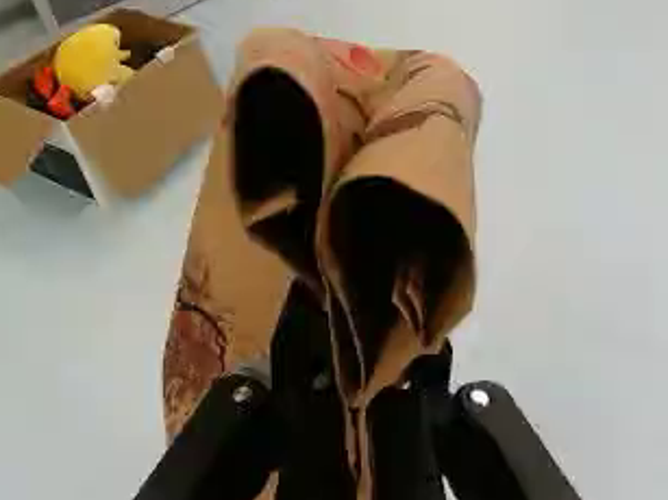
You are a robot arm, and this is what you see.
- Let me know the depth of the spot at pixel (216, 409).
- 12.8 cm
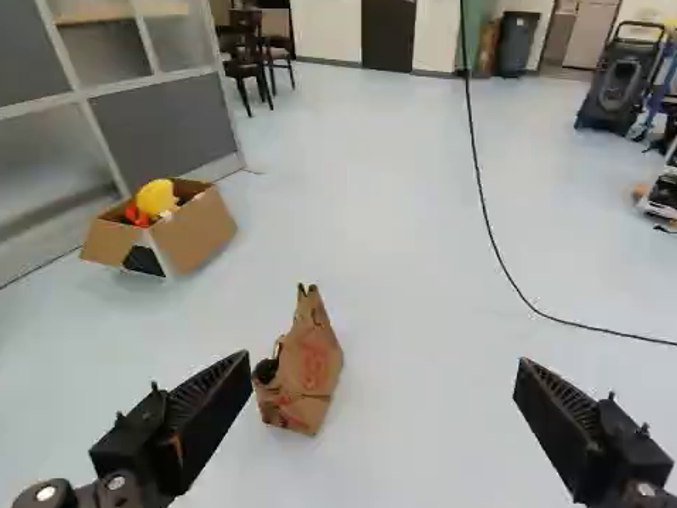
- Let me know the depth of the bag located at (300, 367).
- 97.0 cm
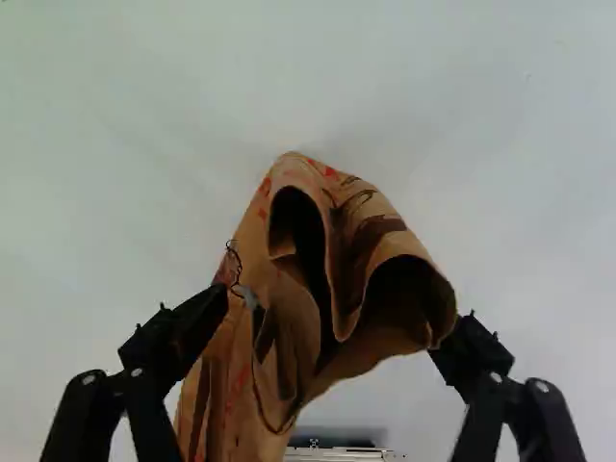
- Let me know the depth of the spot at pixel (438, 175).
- 39.3 cm
